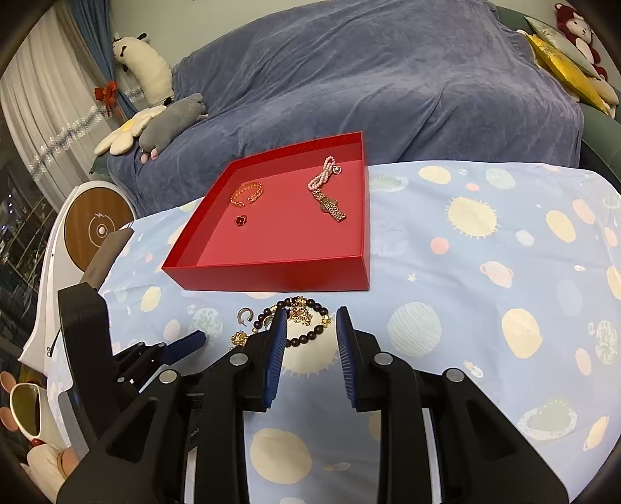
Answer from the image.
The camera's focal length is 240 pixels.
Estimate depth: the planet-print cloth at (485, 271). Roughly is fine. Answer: Looks like 183 mm.
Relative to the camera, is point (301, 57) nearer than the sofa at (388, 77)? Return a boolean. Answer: false
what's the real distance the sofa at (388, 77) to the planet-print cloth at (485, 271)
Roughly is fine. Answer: approx 828 mm
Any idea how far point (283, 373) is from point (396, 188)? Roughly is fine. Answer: My estimate is 256 mm.
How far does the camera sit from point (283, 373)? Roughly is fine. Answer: Depth: 185 mm.
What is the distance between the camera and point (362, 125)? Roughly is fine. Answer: Its depth is about 649 mm.
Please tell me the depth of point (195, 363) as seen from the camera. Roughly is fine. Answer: The depth is 211 mm.
